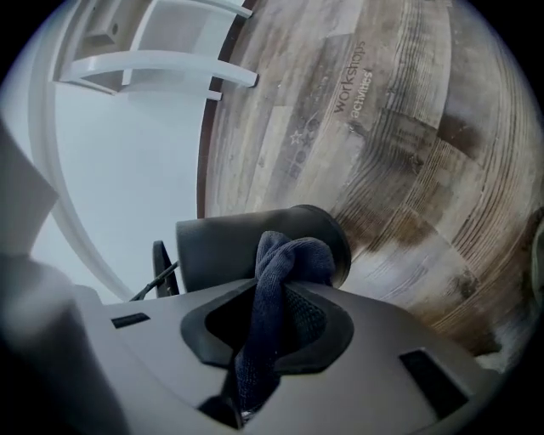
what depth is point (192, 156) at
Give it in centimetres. Point (192, 156) sits 92.0 cm from the camera.
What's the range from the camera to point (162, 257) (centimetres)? Looking through the camera, point (162, 257) is about 46.3 cm away.
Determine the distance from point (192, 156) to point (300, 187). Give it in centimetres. The direct distance between point (192, 156) and point (300, 187) works out to 104.1 cm.
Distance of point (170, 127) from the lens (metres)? Along the camera's viewing axis, point (170, 127) is 0.687 m out.
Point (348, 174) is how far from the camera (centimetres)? The estimated depth of point (348, 174) from the camera is 20.3 cm.
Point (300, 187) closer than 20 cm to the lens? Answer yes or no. no
